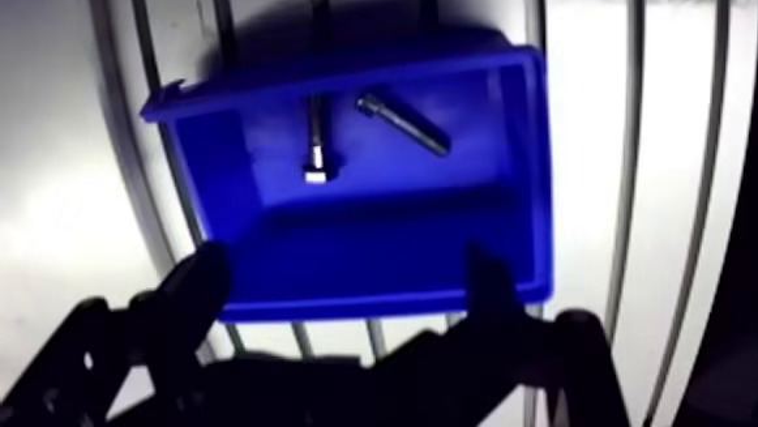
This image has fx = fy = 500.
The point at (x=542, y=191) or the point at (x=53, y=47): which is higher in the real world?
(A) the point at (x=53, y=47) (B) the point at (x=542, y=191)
B

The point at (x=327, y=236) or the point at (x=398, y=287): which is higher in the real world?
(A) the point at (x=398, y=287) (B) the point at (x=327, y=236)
A

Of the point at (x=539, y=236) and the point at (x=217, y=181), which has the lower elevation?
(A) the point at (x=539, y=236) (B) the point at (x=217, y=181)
B

